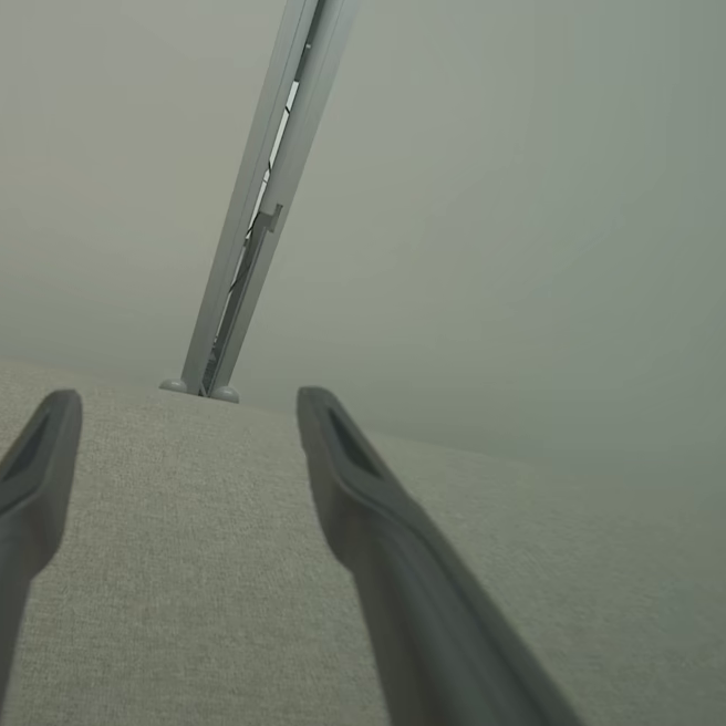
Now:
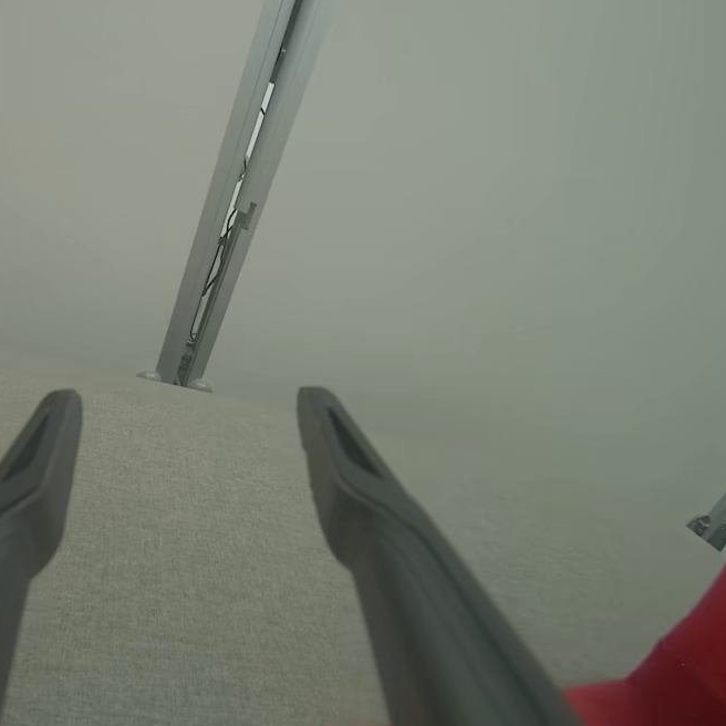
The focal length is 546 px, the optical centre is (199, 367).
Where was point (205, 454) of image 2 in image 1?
[243, 475]
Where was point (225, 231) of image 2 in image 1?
[249, 233]
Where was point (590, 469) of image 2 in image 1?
[634, 472]
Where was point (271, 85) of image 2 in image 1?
[296, 83]
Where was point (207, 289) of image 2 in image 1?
[231, 292]
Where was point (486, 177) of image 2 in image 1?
[523, 171]
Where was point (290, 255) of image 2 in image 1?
[318, 257]
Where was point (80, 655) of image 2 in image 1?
[123, 713]
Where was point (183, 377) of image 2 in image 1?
[208, 385]
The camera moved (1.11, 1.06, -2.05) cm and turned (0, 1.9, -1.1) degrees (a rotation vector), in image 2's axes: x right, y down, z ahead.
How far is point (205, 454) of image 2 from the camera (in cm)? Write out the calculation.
Same point in image 1: (243, 475)
Lens distortion: small
Corrected for the turn = (243, 475) rotated by (0, -1.9, 1.1) degrees = (223, 475)
Disparity in y = 475 - 454 = 21 px
Pixels from centre = 475 - 367 = 108 px
Depth = (focal length * move down - pixels from centre * move ahead) / disparity = (546 * 1.06 - 108 * (-2.05)) / 21 = (578.76 - (-221.4)) / 21 = 800.16 / 21 = 38.1 cm
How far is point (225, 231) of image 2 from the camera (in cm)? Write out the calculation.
Same point in image 1: (249, 233)
Lens distortion: small
Corrected for the turn = (249, 233) rotated by (0, -1.9, 1.1) degrees = (233, 234)
Disparity in x = 233 - 225 = 8 px, too small to triangulate
Depth ≈ 70.9 cm
